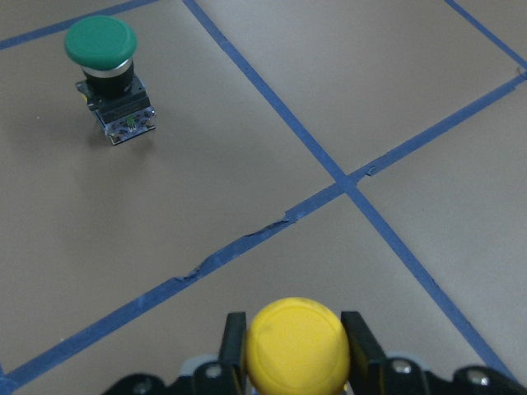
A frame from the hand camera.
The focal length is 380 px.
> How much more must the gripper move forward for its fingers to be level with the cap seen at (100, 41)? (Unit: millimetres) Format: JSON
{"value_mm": 66}
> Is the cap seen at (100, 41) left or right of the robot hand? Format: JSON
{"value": "left"}
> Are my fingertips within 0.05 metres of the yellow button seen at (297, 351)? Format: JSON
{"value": true}
